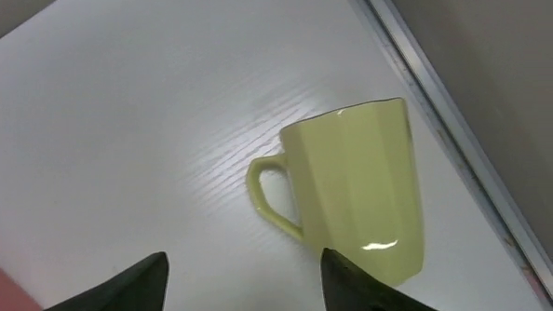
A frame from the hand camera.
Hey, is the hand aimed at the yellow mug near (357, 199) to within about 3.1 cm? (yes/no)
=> no
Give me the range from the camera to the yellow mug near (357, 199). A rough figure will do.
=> 22 cm
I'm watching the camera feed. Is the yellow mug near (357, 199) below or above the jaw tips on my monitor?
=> above
